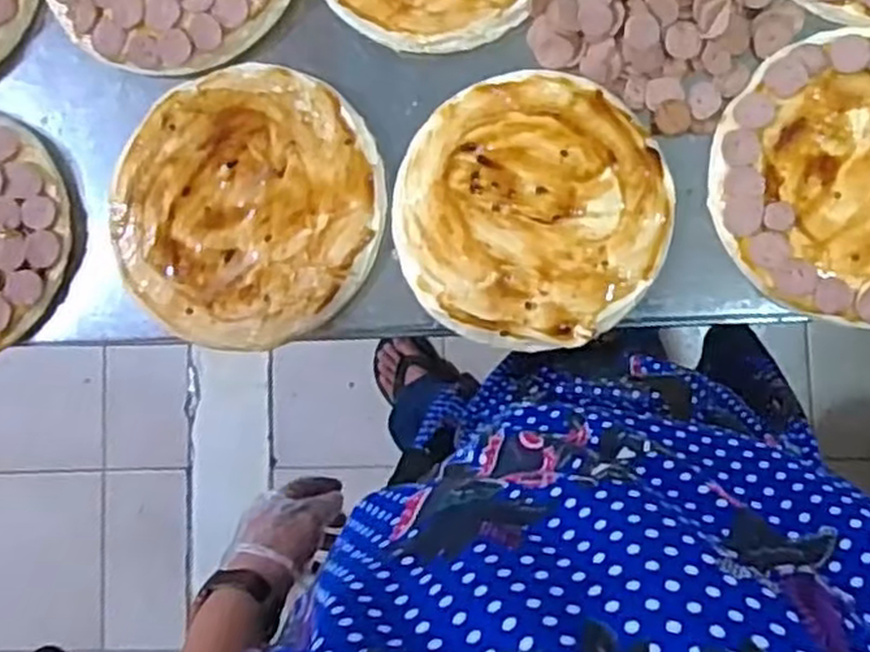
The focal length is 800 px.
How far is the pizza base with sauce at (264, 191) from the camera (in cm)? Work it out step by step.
Opposite edges: (247, 64), (247, 352)
Physical size: about 20.9 cm
Apparent size = 352 - 64 = 288 px
Distance = focal length * physical size / apparent size = 800 * 20.9 / 288 = 58.1 cm
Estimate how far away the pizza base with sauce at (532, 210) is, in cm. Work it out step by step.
Opposite edges: (391, 210), (674, 210)
Physical size: about 20.0 cm
Apparent size = 674 - 391 = 283 px
Distance = focal length * physical size / apparent size = 800 * 20.0 / 283 = 56.5 cm
